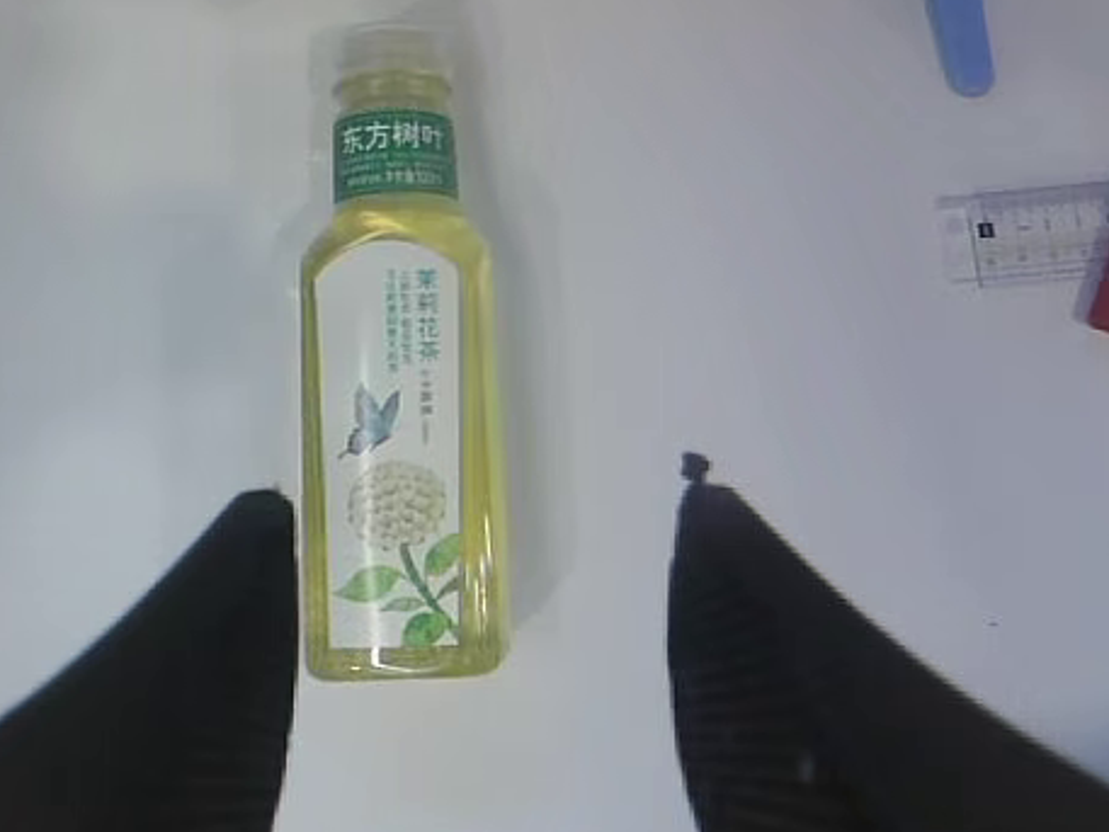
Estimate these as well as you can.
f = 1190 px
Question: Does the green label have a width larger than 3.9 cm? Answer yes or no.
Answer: No

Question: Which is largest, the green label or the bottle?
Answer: bottle

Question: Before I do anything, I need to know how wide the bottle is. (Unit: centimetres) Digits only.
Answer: 5.8

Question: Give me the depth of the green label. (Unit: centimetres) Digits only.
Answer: 38.1

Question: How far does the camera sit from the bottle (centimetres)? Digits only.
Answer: 35.5

